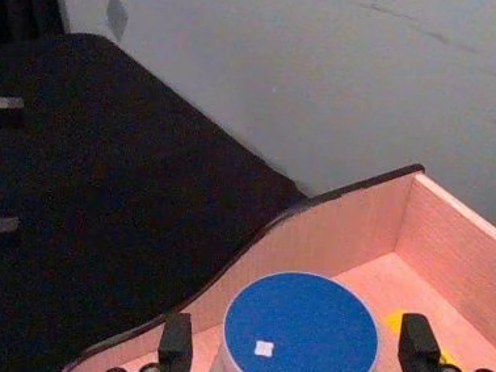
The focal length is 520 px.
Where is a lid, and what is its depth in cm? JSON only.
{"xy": [299, 333], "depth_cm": 14.4}
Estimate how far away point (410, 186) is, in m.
0.264
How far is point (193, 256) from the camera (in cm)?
39.9
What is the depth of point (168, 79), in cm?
63.5
